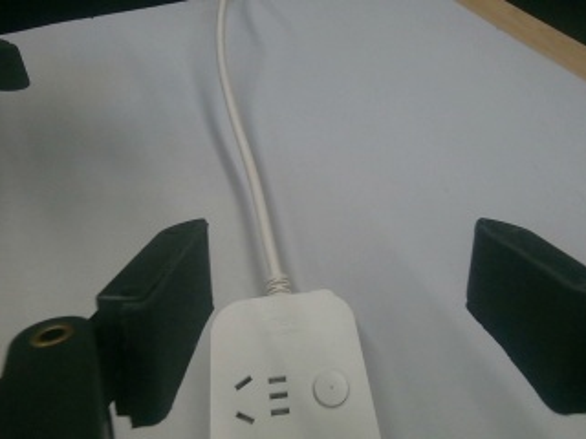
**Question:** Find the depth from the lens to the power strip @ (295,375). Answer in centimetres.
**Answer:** around 17.2 centimetres

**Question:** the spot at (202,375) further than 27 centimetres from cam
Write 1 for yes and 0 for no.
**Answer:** 0

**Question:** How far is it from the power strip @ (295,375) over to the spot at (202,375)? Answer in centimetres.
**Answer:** around 5.6 centimetres

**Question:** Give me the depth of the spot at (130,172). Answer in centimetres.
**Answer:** around 28.2 centimetres

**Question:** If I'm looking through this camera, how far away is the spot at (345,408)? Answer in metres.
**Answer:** around 0.164 metres

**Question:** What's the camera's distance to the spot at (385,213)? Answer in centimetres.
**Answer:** around 26.9 centimetres

